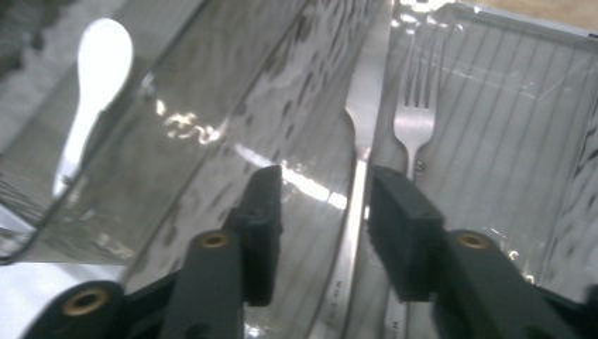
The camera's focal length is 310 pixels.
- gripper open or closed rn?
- It's open, with a gap between the two black fingers.
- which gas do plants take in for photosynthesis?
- Carbon dioxide
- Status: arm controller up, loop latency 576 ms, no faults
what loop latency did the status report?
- The reported loop latency is 576 ms.
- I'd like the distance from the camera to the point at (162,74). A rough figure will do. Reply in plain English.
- The point at (162,74) is at a depth of 14 centimeters.
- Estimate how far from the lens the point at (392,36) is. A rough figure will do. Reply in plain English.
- The point at (392,36) is at a depth of 21 centimeters.
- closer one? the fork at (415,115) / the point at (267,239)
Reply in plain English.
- Measured from the camera, the closer of the fork at (415,115) and the point at (267,239) is the point at (267,239).
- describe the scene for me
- A black gripper is over a clear container that holds a metal knife and a metal fork lying side by side. A white spoon lies in a separate clear section on the left. Shiny reflections show on the clear walls.
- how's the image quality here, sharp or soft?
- A bit soft and grainy, with some glare
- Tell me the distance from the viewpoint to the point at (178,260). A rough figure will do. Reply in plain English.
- In this image, the depth of the point at (178,260) is roughly 11 centimeters.
